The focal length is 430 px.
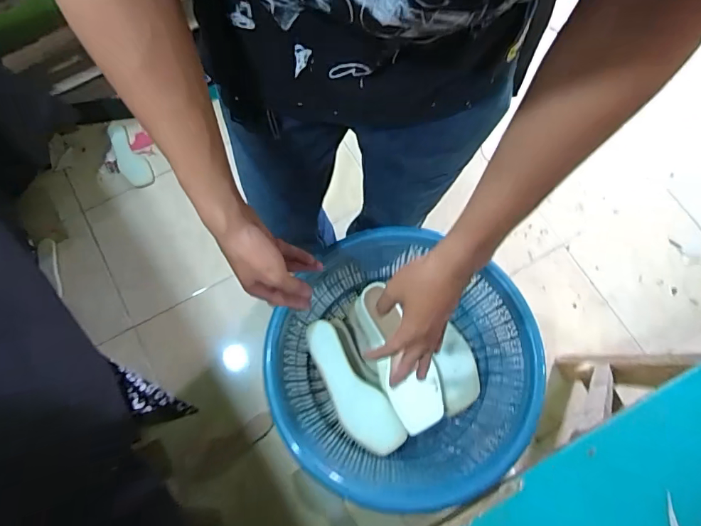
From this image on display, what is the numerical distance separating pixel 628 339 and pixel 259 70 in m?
1.246

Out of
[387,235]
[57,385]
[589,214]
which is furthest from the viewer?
[589,214]

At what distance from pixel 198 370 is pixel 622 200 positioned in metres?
1.414

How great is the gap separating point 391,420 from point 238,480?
628 mm

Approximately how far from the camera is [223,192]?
1.338 feet

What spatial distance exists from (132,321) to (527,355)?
42.76 inches

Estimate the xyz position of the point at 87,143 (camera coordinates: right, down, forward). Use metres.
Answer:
(-0.843, -0.384, 1.375)

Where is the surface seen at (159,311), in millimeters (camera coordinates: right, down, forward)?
(-563, 144, 1263)

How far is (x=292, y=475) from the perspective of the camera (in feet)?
3.620

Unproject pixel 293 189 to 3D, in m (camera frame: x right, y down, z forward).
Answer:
(-0.083, -0.108, 0.628)

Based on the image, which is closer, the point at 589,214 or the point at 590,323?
the point at 590,323

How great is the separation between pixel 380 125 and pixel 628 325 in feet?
3.773

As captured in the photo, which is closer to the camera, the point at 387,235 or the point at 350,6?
the point at 350,6

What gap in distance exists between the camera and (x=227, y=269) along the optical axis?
1.257 meters

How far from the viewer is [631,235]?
136.1 centimetres

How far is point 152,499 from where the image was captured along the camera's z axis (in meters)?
0.816

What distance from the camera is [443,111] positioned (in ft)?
1.531

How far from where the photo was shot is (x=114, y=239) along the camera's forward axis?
1.313 m

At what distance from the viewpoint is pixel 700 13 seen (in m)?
0.257

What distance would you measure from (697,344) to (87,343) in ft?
5.375

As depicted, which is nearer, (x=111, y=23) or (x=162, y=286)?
(x=111, y=23)

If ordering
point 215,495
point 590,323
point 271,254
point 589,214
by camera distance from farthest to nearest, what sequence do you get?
point 589,214 → point 590,323 → point 215,495 → point 271,254

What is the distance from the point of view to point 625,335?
122.4 cm
